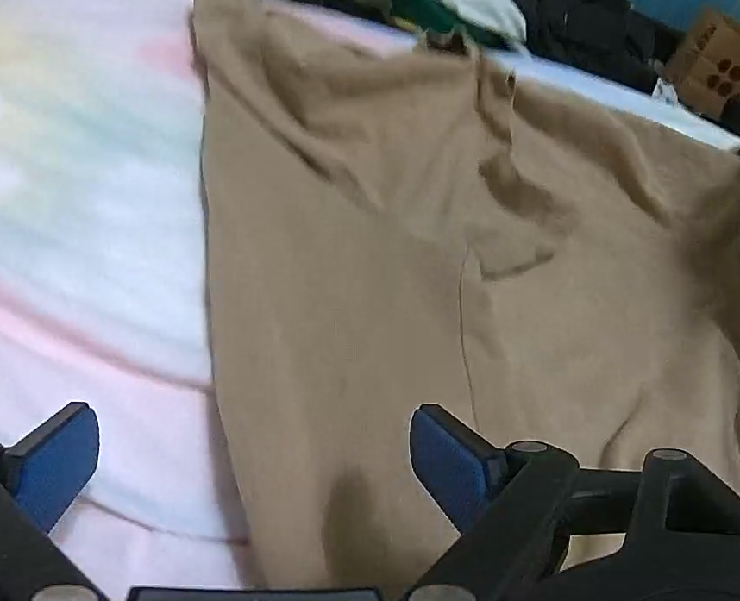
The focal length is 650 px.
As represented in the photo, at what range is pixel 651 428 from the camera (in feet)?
0.940

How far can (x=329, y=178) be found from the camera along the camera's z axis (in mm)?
351

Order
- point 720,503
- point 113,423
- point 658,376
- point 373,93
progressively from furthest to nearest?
point 373,93
point 658,376
point 113,423
point 720,503

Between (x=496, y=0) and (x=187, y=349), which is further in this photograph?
(x=496, y=0)

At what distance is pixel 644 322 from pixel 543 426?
136 mm

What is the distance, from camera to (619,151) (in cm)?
48.3

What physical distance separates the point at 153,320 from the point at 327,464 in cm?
8.8

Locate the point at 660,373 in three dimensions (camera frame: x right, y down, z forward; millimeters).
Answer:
(161, 42, 325)

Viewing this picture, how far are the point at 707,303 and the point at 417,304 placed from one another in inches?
9.42

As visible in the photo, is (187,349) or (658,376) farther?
(658,376)

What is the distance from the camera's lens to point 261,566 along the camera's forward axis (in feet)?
0.583

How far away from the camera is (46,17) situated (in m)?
0.405

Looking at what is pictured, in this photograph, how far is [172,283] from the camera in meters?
0.258

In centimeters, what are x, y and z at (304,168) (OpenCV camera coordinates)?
(-3.6, -7.4, 35.2)

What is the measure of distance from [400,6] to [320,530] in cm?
127.5

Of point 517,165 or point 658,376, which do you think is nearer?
point 658,376

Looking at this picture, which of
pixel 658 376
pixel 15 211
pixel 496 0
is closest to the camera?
pixel 15 211

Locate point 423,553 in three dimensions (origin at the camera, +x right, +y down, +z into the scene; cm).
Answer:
(2.0, 8.2, 19.9)

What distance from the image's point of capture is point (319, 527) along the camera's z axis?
0.194m

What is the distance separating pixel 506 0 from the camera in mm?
1213

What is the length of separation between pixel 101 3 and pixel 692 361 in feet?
1.662

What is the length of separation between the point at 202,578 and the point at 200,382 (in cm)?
7.6

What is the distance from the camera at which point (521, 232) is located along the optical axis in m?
0.373
